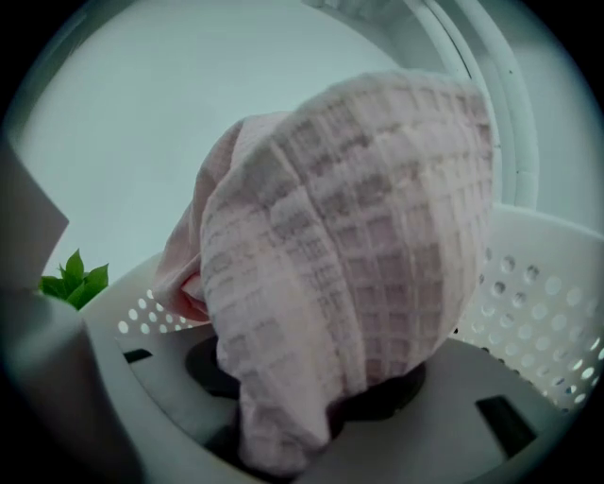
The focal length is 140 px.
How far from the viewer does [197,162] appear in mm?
309

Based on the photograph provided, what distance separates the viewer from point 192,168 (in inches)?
12.14

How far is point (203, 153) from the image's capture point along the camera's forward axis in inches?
12.21

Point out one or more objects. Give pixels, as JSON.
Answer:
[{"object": "towel", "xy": [377, 237]}]
